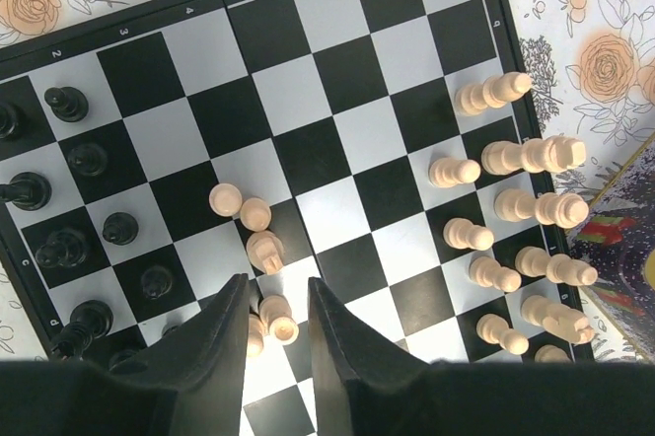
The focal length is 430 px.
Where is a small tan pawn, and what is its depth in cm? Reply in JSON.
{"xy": [494, 330], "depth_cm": 23.0}
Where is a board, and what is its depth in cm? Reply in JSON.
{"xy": [273, 91], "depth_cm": 20.7}
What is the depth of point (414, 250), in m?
0.228
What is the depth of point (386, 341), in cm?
9.0
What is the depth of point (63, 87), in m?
0.186
